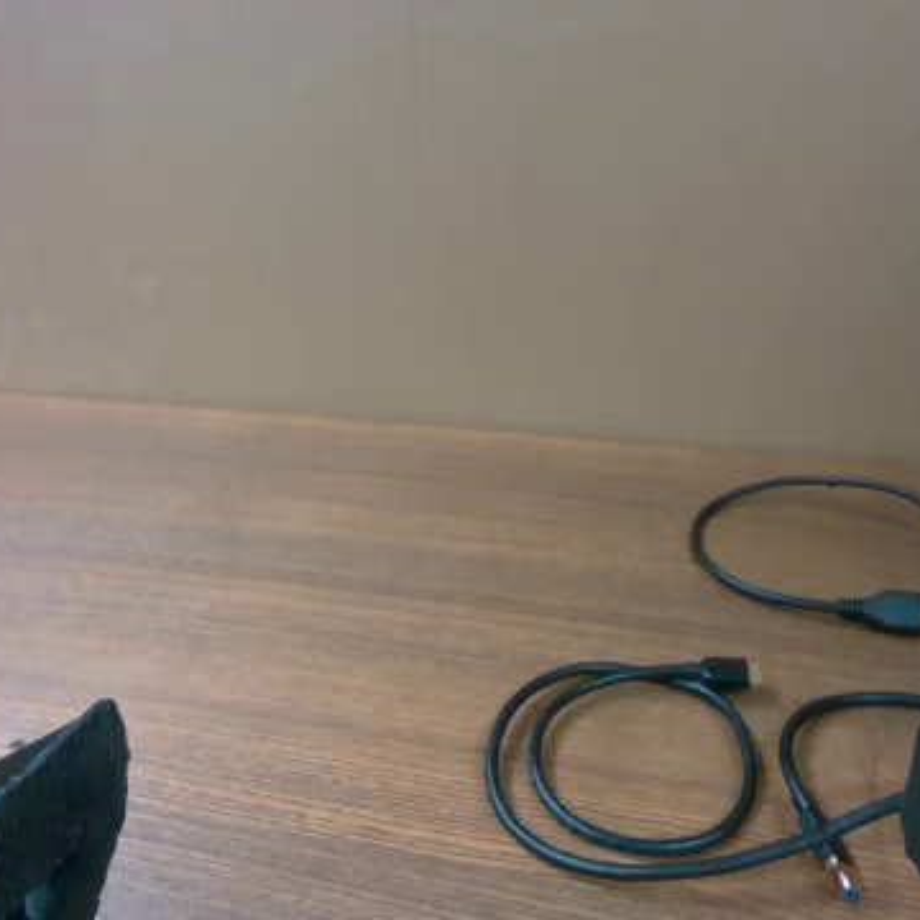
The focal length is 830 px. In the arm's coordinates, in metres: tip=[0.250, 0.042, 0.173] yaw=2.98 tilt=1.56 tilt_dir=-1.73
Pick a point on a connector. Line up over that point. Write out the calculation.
Connector: pixel (898, 612)
Where the gripper would land: below the picture
Error right in the picture ≈ 0.185 m
Error up in the picture ≈ 0.271 m
Picture right, in the arm's axes = (cos(yaw), sin(yaw)) = (cos(2.98), sin(2.98)) = (-0.987, 0.161)
Picture up, in the arm's axes = (-sin(yaw), cos(yaw)) = (-0.161, -0.987)
Move = error right × picture right + error up × picture up = 0.185 × (-0.987, 0.161) + 0.271 × (-0.161, -0.987) = (-0.226, -0.238) m
Goal = tip + move = (0.250, 0.042) + (-0.226, -0.238) = (0.024, -0.196) m
Length of the move = √((-0.226)² + (-0.238)²) = 0.328 m
Already lined up (within 0.02 m)? 0.328 ≥ 0.02, so no
